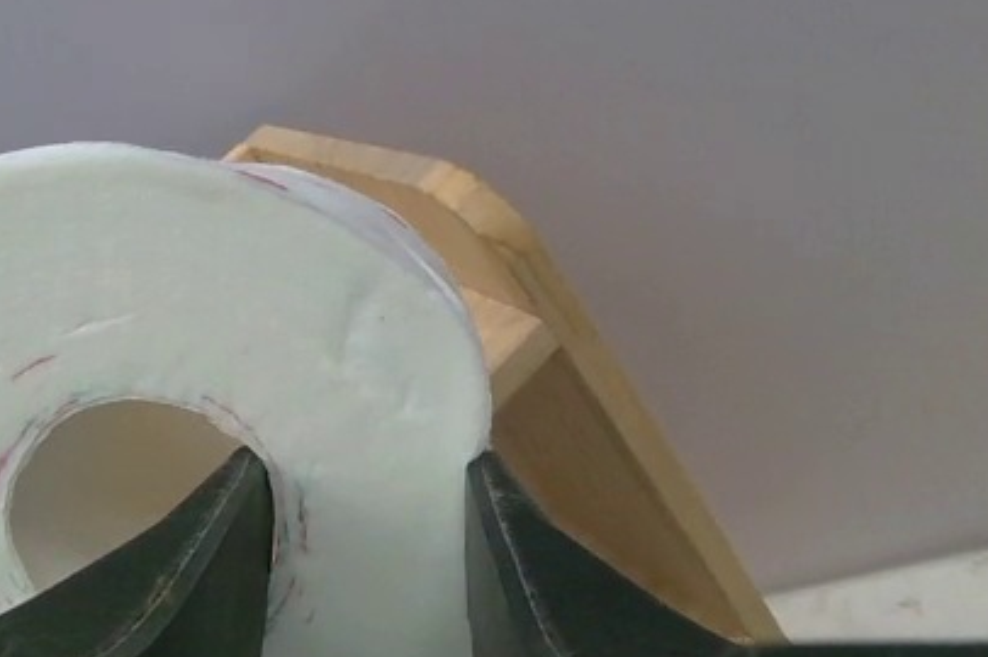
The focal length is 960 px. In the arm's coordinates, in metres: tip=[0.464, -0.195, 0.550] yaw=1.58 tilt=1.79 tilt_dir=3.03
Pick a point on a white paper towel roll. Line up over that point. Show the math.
White paper towel roll: pixel (59, 281)
Where the gripper would land: (369, 467)
Offset right in the picture ≈ -0.019 m
Offset up in the picture ≈ 0.001 m
Picture right, in the arm's axes = (cos(yaw), sin(yaw)) = (cos(1.58), sin(1.58)) = (-0.009, 1.000)
Picture up, in the arm's axes = (-sin(yaw), cos(yaw)) = (-1.000, -0.009)
Move = offset right × picture right + offset up × picture up = -0.019 × (-0.009, 1.000) + 0.001 × (-1.000, -0.009) = (-0.001, -0.019) m
New position = tip + move = (0.464, -0.195) + (-0.001, -0.019) = (0.463, -0.214) m
Distance to move = √((-0.001)² + (-0.019)²) = 0.019 m
Lined up before the move (within 0.02 m)? 0.019 < 0.02, so yes
